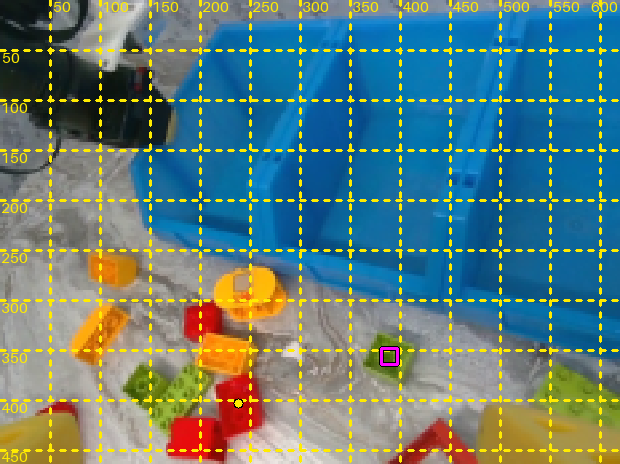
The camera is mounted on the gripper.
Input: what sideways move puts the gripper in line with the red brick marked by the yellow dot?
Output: 1.2 inches left.
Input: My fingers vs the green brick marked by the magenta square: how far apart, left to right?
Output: 3.6 inches right.
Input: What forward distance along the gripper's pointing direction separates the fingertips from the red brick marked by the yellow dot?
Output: 9.2 inches.
